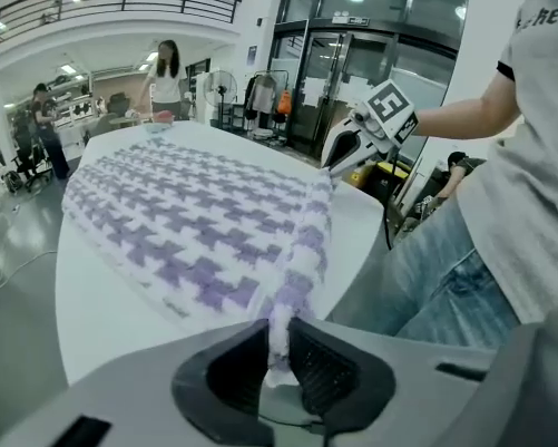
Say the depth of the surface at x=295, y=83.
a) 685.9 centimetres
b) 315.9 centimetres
b)
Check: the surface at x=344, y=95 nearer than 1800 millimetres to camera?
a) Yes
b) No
b)
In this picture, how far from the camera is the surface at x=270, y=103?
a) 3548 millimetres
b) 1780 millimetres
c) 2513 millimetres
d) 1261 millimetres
a)
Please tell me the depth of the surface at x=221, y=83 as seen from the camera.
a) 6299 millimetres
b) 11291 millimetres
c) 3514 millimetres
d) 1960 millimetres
c)
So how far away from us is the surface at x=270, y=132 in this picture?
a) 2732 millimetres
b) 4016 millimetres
b)
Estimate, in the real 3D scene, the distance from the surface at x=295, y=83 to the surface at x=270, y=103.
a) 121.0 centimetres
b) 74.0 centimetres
b)
